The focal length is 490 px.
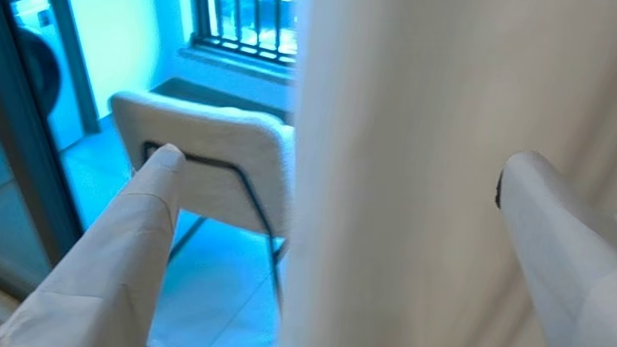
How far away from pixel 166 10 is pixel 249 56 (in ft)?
1.700

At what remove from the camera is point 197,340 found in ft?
5.232

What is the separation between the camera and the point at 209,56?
8.857ft

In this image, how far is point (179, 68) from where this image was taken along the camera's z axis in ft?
9.351

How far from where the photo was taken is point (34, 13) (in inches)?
83.59

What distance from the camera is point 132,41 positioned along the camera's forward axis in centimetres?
261.6

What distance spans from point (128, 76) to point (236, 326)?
1656 mm

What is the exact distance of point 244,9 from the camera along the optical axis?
8.399ft

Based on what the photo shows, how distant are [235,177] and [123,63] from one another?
1624 mm

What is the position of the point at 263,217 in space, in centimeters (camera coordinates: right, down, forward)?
(-12.9, 13.3, 142.1)

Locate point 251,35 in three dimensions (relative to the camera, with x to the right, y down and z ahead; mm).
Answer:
(-301, -738, 2625)

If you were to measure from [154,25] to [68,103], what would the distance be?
0.651 metres

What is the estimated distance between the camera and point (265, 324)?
164.5 cm

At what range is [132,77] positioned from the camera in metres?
2.683

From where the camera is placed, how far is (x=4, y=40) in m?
0.994

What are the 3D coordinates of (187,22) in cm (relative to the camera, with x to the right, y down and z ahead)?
(-65.7, -83.0, 268.3)

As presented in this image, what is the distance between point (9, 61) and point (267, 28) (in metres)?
1.684

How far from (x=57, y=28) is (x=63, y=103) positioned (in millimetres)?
363
